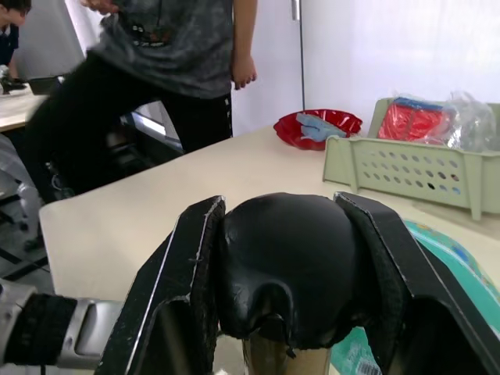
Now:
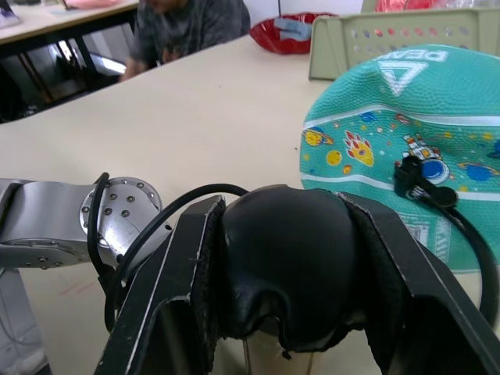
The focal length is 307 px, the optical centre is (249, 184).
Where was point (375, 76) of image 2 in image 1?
hidden
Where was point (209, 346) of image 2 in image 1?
on the gripper
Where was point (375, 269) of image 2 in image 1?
on the gripper
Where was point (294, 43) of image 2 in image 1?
[311, 142]
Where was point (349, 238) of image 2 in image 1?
on the gripper
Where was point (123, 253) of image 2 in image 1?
hidden
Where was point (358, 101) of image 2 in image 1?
hidden
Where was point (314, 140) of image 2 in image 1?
hidden
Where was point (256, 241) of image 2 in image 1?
on the gripper
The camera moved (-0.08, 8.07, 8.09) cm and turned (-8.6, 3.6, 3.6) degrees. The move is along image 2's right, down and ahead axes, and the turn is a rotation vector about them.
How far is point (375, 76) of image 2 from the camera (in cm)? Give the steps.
Same point in image 1: hidden, so can't triangulate
Depth: about 20.6 cm
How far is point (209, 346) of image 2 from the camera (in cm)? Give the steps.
Same point in image 1: it moves with the camera, so can't triangulate
Depth: about 6.4 cm
